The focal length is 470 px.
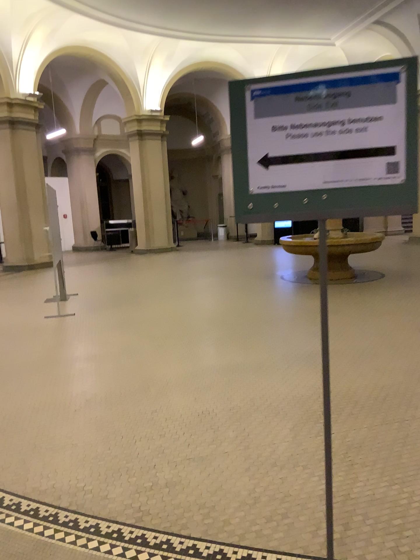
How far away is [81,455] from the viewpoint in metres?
2.86

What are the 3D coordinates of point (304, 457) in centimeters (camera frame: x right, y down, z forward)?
(55, 106, 269)

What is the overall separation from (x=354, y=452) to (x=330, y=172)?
199 cm

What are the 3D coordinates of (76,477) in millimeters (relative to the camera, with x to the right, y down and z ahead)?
(-744, 1140, 2615)

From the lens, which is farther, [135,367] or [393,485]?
[135,367]

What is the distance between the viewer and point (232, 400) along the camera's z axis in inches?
140

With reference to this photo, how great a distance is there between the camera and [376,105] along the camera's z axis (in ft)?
4.07

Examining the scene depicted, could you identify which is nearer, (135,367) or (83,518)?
(83,518)

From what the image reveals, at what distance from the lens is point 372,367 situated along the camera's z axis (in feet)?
13.3

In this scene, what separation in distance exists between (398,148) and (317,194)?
0.24m

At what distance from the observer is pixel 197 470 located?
2625 millimetres

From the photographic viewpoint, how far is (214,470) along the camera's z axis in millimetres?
2615

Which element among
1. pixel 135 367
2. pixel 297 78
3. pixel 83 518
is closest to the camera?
pixel 297 78

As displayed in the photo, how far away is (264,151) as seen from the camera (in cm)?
133

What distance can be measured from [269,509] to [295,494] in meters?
0.18

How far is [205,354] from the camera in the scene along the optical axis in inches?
185

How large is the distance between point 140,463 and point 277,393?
4.30 feet

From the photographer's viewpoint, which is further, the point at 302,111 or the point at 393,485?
the point at 393,485

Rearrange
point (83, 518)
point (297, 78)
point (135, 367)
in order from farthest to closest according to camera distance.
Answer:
point (135, 367), point (83, 518), point (297, 78)

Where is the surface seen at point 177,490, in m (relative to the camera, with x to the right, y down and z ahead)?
(-0.17, 1.14, 2.45)

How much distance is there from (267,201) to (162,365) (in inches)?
132

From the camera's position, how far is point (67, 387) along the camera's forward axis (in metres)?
4.01

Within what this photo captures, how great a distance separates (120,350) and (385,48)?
4068mm
